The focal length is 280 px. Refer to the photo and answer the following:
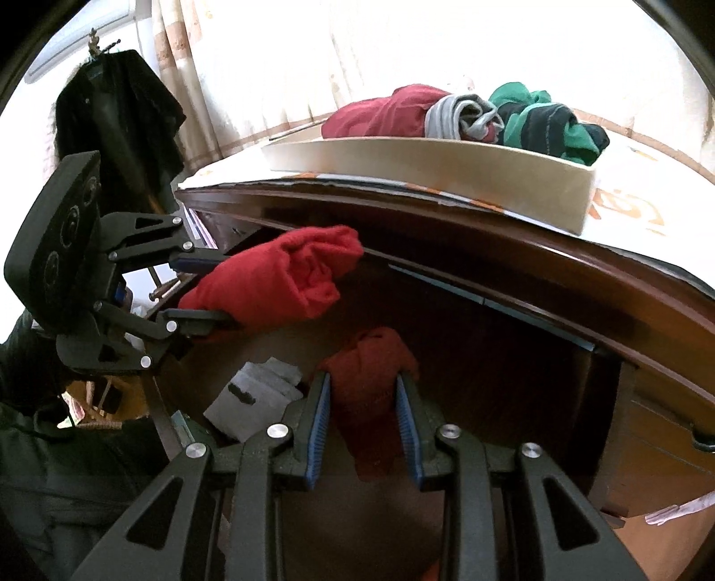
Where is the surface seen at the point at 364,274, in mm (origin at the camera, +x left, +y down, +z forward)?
(-4, -40, 322)

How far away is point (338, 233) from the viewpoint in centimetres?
14.5

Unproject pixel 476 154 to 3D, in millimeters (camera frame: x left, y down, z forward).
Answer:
(-44, -59, 88)

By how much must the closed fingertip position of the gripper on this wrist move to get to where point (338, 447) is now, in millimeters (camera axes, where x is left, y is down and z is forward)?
(17, 60, 45)

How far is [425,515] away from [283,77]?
38.09 inches

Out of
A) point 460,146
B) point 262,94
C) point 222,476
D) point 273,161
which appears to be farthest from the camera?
point 262,94

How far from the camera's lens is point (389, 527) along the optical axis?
0.13 metres

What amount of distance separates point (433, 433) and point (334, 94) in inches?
32.74

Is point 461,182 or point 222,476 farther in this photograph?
point 461,182

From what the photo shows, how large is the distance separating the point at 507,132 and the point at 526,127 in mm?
20

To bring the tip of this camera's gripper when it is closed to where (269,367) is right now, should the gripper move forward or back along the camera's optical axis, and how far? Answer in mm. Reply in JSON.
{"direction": "forward", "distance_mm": 94}

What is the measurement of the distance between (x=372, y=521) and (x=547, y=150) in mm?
211

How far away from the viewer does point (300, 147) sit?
17.0 cm

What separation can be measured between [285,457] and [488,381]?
0.18 metres

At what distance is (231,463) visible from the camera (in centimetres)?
6.6

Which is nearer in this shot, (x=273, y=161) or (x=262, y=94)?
(x=273, y=161)

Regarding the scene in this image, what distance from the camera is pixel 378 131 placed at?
12.5 cm

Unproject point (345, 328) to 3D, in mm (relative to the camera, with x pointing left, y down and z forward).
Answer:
(15, 19, 259)

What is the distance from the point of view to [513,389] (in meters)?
0.18

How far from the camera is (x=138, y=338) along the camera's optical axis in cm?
12.6

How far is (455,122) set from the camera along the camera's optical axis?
0.10m

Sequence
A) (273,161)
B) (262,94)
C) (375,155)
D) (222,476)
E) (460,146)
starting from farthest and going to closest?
(262,94) → (273,161) → (375,155) → (460,146) → (222,476)

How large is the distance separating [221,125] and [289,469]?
1.37 meters

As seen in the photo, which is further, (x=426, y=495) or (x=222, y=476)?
(x=426, y=495)

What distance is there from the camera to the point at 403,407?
96mm

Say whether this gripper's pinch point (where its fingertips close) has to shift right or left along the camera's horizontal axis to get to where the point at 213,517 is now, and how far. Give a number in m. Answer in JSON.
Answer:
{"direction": "left", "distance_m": 0.042}

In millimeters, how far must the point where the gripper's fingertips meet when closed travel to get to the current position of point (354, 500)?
86
